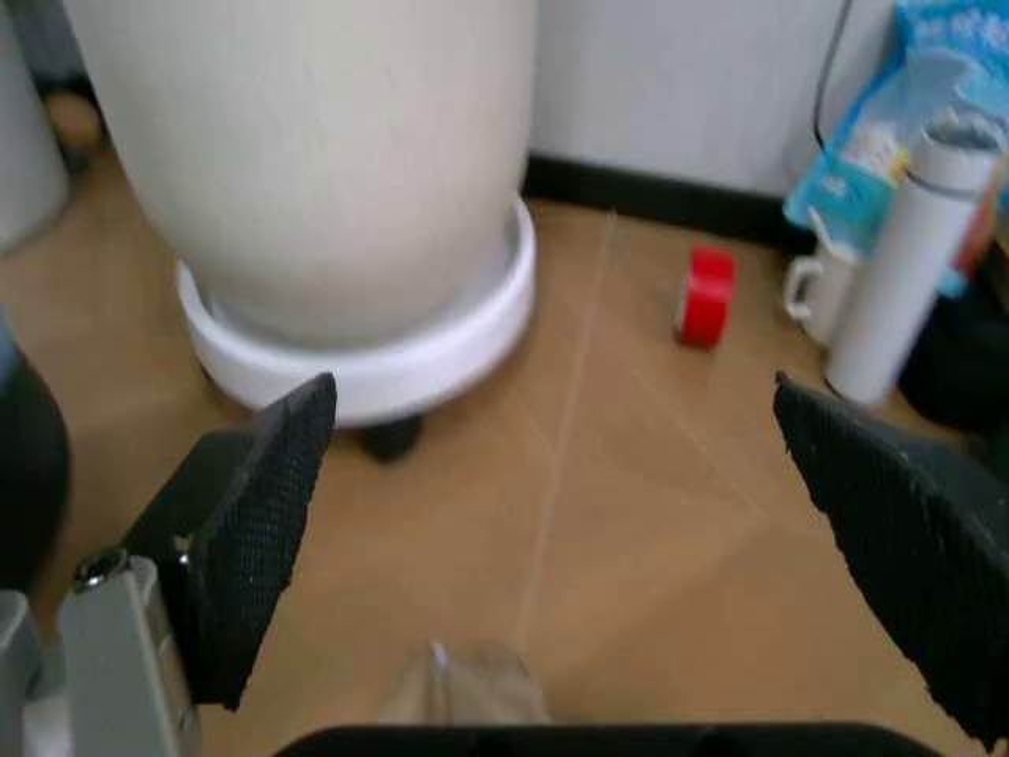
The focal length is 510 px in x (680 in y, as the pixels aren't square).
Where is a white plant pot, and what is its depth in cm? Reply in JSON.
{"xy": [316, 172], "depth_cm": 36.5}
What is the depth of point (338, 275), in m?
0.408
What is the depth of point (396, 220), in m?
0.391
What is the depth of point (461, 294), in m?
0.488
